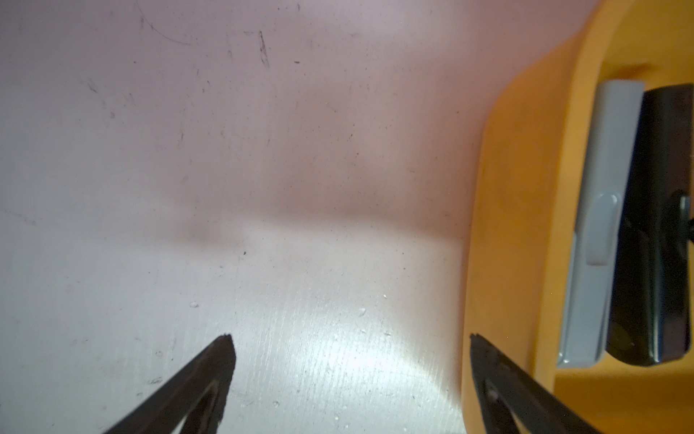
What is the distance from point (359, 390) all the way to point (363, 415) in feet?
0.055

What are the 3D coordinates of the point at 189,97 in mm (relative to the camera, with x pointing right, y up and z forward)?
(-82, 56, 125)

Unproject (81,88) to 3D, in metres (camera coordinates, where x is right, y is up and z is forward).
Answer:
(-0.132, 0.058, 0.120)

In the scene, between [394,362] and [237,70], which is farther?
[394,362]

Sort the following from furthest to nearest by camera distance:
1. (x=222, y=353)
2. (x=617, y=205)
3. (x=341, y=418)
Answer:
1. (x=341, y=418)
2. (x=617, y=205)
3. (x=222, y=353)

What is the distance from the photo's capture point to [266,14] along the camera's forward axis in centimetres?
12.5

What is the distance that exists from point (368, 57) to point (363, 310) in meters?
0.136

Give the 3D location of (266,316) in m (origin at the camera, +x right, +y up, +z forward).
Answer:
(-0.047, -0.056, 0.141)

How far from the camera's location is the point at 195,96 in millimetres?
125

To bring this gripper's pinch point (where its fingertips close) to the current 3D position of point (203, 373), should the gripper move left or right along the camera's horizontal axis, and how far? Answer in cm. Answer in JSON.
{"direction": "left", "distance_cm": 4.6}

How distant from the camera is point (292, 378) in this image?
0.480ft

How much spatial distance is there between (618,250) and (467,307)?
3.22 inches

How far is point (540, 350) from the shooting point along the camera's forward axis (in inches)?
3.27

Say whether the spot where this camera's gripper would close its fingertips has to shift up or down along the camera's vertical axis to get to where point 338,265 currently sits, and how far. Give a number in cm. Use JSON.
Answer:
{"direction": "up", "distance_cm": 2.2}

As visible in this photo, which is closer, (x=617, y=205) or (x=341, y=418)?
(x=617, y=205)

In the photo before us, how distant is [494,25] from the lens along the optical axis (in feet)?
0.452

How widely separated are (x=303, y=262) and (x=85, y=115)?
13.0 cm

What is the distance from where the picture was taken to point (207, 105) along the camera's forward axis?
0.126 m

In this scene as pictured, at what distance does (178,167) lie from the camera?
0.419 ft

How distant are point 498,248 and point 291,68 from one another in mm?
132

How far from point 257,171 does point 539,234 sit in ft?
0.421

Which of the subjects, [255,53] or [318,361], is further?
[318,361]

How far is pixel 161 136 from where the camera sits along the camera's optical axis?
125mm

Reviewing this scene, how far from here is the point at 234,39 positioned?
12.5cm

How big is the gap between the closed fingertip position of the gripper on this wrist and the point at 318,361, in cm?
6.4

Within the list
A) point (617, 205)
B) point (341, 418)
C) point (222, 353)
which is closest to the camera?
point (222, 353)

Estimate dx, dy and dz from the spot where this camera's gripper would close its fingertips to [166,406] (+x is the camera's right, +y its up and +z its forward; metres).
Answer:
(-0.047, 0.004, -0.033)
